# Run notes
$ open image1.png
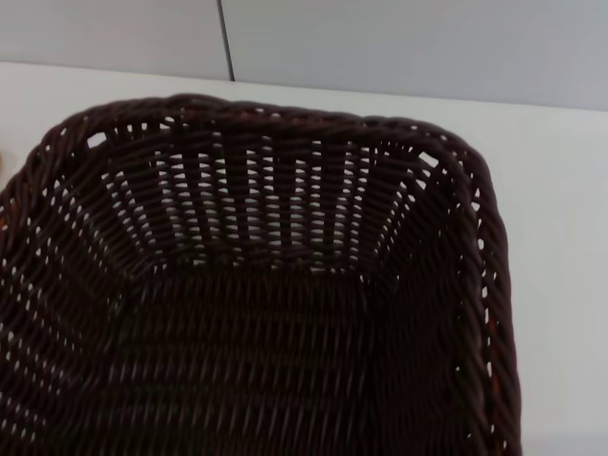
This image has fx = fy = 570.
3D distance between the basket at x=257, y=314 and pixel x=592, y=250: 21.5 cm
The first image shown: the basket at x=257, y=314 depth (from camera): 33.5 cm
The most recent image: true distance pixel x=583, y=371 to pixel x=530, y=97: 21.7 cm
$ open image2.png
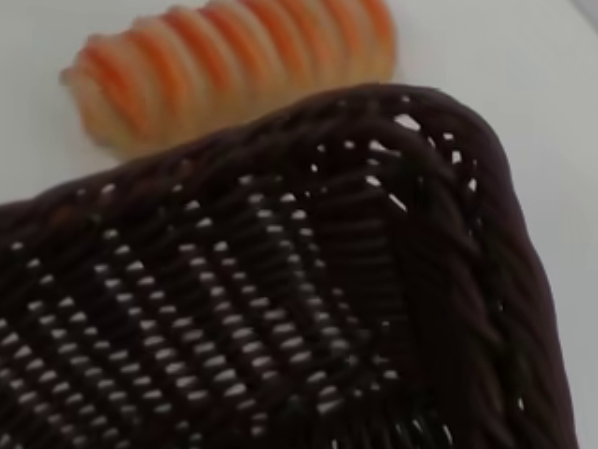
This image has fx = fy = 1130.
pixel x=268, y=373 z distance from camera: 39.4 cm
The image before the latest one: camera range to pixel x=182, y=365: 31.5 cm
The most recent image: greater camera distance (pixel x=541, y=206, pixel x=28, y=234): pixel x=541, y=206
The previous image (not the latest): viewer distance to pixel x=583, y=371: 31.8 cm
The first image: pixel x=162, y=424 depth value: 29.4 cm
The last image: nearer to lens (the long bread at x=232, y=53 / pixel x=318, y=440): pixel x=318, y=440
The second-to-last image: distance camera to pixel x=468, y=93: 44.8 cm
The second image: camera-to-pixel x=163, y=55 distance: 47.5 cm
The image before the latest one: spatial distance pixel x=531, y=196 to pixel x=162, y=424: 27.8 cm
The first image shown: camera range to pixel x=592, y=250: 36.9 cm
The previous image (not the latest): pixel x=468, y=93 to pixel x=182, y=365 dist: 29.4 cm
